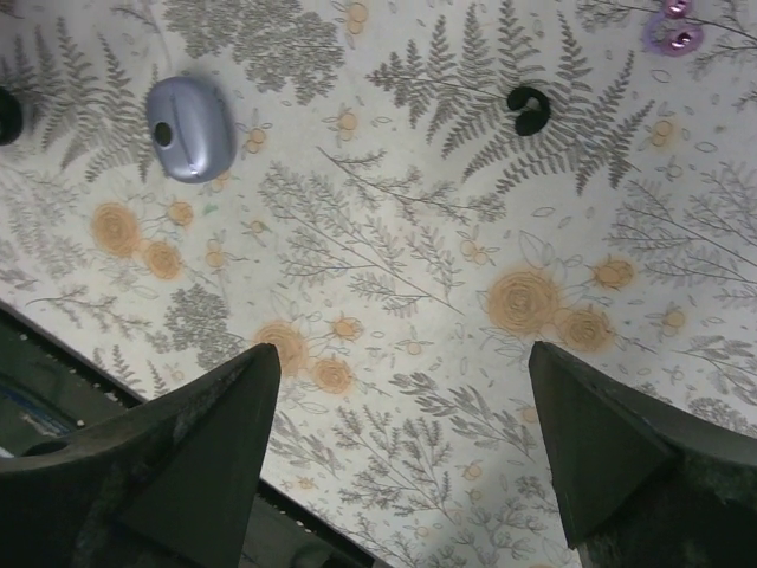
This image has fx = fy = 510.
Which half of the picture would contain the case at (188,128), left or right, after a flip that keeps the top and bottom edges where they are?
[A] left
[B] right
B
On which side should I place a label so it sits over the small purple trinket at (675,30), right or left?
[A] right
[B] left
A
Measuring x from the photo's centre, increasing to the left, is the case at (188,128)'s horizontal error negative or positive?
[A] positive
[B] negative
A
